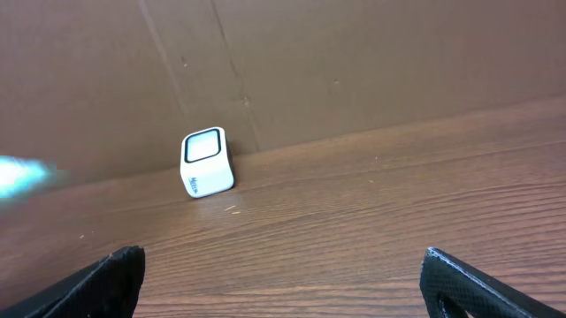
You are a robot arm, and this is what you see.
**A point further along the ray from the pack past the scanner lies on which side of the scanner, right or left?**
right

**If sunlight bounced off a mirror at the scanner and landed on the pack, which way in the frame would the reflected light travel, right or left?**
left

**Suppose we store range-from-camera for the scanner and the pack. Which gets the minimum of the two ranges, the scanner or the pack?**
the scanner

**If the scanner and the pack were slid sideways until both sat on one line of sight from the camera, which would be hidden behind the other, the scanner or the pack?**
the pack

